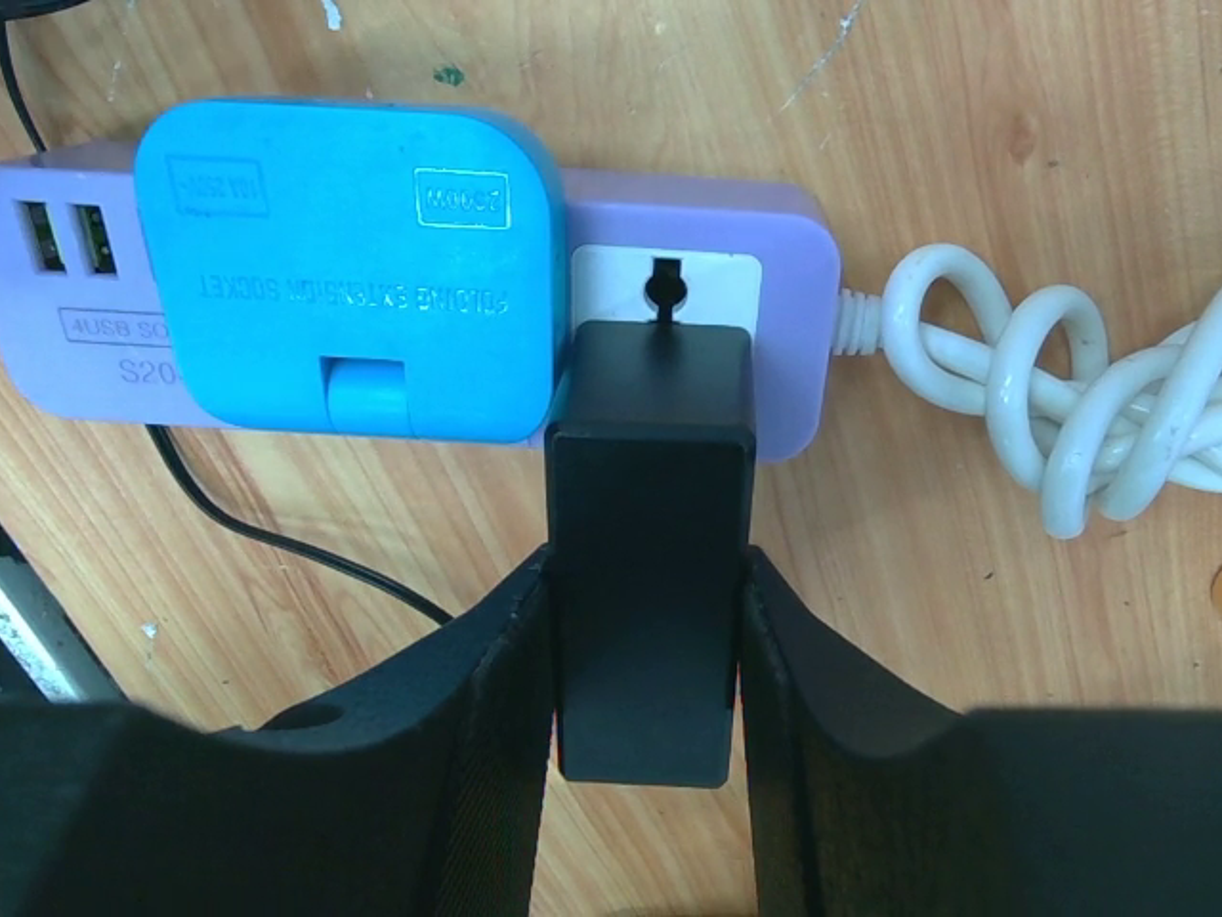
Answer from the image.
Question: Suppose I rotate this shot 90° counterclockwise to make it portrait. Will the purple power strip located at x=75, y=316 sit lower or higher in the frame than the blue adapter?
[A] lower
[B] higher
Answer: A

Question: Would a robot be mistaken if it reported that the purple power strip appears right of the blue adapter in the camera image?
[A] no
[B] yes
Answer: B

